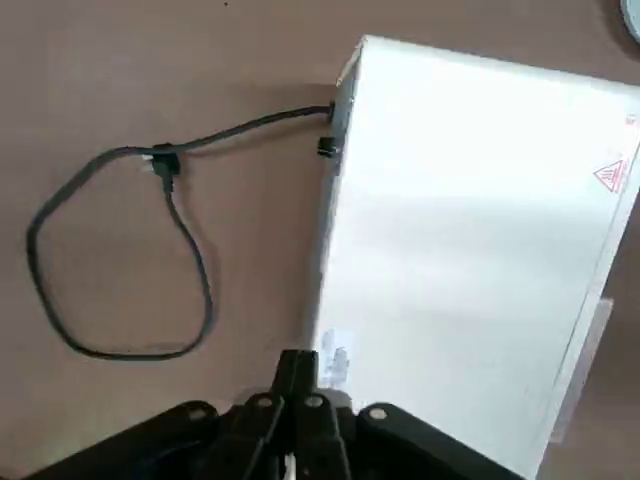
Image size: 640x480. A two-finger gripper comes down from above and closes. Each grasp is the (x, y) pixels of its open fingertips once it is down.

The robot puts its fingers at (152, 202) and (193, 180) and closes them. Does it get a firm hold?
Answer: Yes

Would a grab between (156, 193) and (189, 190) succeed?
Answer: Yes

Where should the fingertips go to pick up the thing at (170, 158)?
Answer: [[143, 171], [194, 169]]

